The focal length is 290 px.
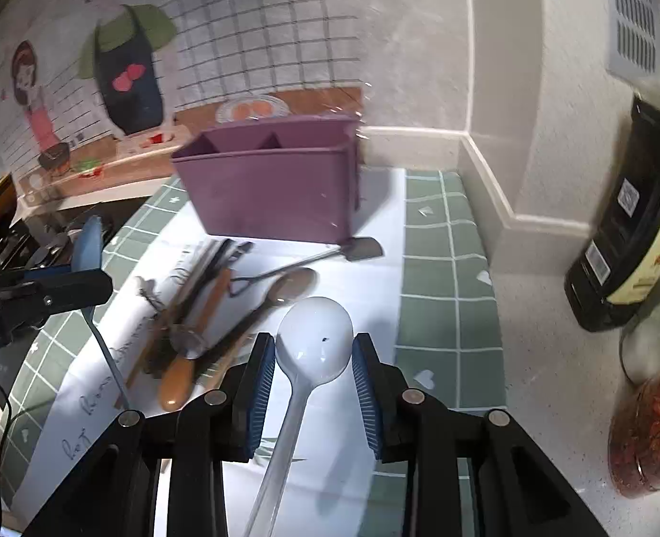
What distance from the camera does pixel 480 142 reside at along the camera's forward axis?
0.991 ft

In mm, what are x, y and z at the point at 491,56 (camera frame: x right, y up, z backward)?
(176, 223, -215)

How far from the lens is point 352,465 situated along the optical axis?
0.152m

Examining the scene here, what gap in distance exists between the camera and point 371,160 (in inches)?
15.63

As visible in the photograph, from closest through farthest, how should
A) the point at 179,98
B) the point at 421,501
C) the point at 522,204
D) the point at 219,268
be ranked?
the point at 421,501 < the point at 522,204 < the point at 219,268 < the point at 179,98

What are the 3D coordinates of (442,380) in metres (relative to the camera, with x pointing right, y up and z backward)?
(0.080, -0.078, -0.185)

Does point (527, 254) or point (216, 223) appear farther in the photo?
point (216, 223)

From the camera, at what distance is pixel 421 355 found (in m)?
0.202

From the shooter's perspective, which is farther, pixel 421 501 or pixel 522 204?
pixel 522 204

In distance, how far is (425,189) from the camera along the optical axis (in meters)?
0.343

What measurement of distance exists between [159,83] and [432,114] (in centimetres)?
42.7

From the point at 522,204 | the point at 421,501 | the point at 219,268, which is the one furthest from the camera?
the point at 219,268

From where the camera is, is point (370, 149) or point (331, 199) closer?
point (331, 199)

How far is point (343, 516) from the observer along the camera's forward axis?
128mm

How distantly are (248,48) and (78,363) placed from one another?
0.440 m

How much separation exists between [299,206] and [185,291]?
0.467 feet

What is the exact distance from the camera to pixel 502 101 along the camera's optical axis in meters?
0.218

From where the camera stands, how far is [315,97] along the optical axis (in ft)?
1.169

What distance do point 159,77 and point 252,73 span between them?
0.169 m

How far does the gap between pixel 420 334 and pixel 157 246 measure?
0.315 metres

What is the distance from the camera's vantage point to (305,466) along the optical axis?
15.4 centimetres

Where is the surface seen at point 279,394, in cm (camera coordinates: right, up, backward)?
(-3.5, -8.9, -19.2)

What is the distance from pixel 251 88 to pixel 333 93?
12.0 cm
